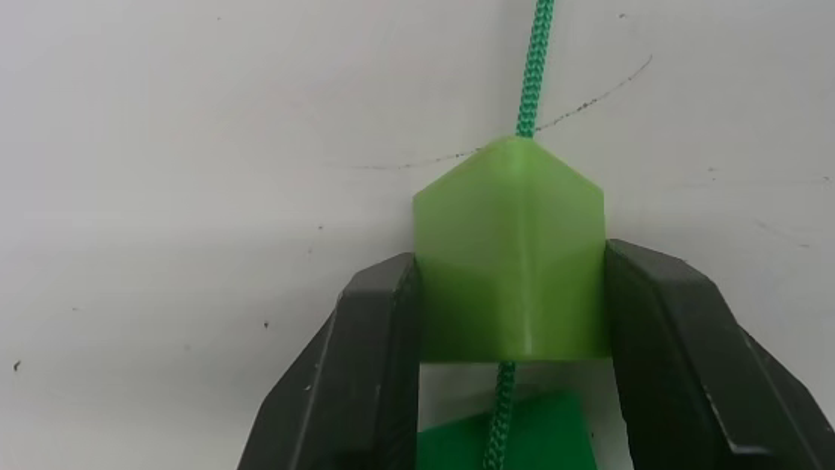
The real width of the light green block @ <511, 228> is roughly 0.030 m.
